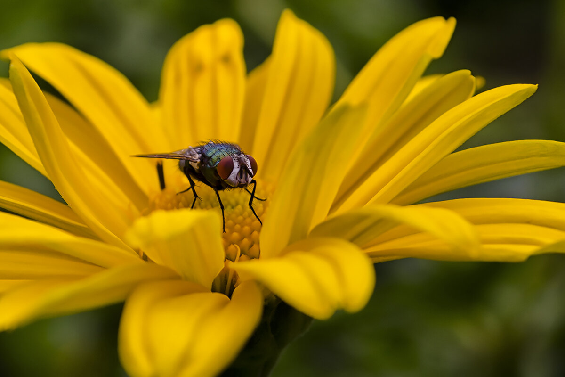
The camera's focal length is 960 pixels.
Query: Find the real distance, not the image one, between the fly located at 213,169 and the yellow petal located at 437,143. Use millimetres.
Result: 19 mm
